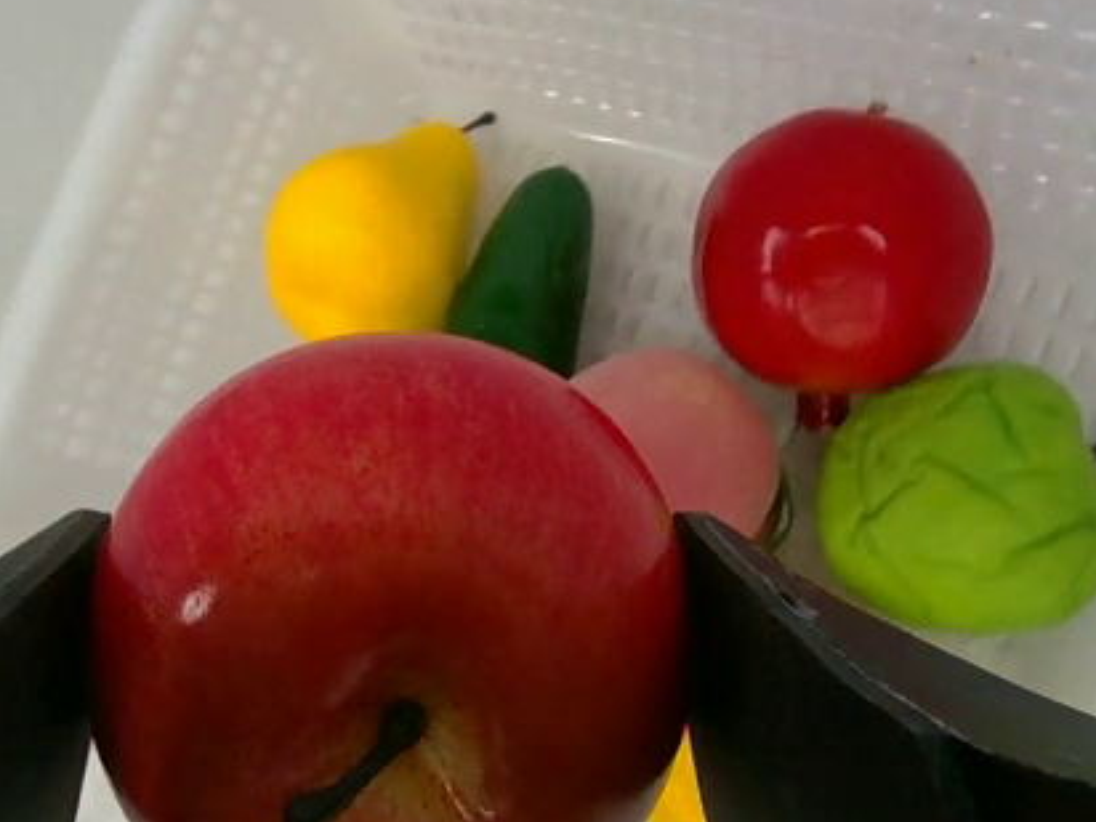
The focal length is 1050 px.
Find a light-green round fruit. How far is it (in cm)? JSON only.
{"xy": [961, 501], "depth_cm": 24.0}
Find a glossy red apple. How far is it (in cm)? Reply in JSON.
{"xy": [387, 583], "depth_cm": 10.8}
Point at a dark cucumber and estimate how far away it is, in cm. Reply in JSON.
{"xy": [517, 301], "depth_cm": 32.2}
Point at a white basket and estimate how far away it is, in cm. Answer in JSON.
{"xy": [637, 9], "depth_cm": 30.5}
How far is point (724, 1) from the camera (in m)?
0.284
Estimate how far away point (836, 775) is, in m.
0.092
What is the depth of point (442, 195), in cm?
34.0
